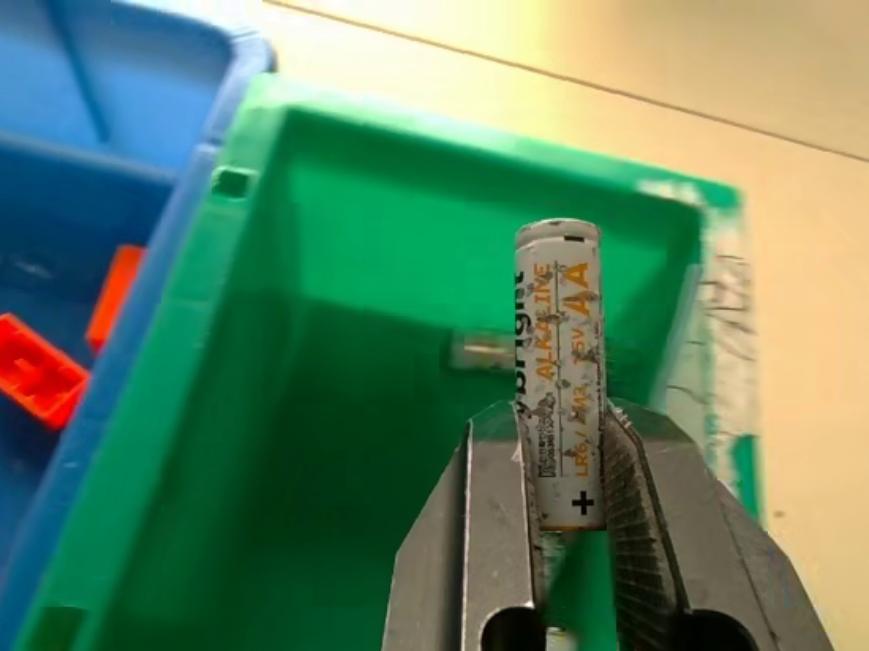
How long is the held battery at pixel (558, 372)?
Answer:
47 millimetres
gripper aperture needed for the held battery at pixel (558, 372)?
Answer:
13 millimetres
